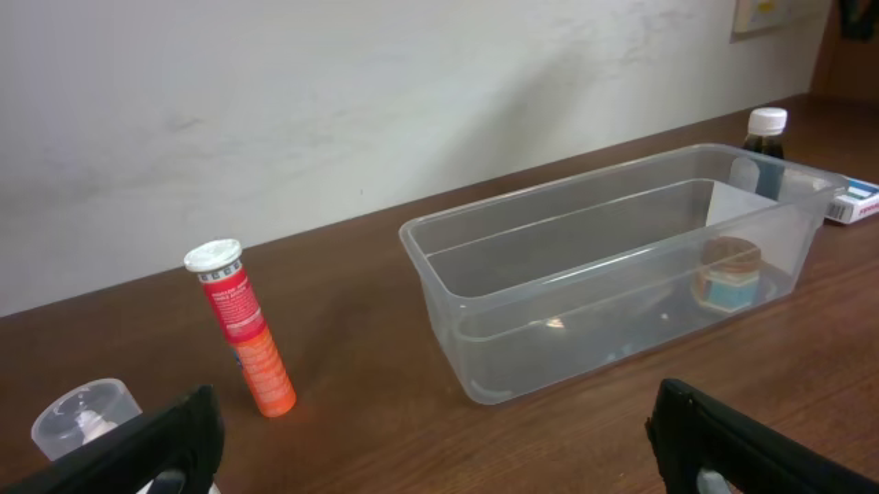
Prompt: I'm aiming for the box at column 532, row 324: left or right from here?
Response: right

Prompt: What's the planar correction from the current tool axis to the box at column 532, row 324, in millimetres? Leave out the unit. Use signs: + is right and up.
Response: (59, -97)

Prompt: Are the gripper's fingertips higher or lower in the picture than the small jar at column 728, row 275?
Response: lower

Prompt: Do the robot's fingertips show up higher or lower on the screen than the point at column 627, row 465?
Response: higher

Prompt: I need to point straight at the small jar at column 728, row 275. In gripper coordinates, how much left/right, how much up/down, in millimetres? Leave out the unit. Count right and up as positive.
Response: (217, -92)

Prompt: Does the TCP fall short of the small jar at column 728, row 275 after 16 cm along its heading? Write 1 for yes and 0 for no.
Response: 1

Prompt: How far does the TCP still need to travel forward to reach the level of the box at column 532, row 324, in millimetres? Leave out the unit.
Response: 164

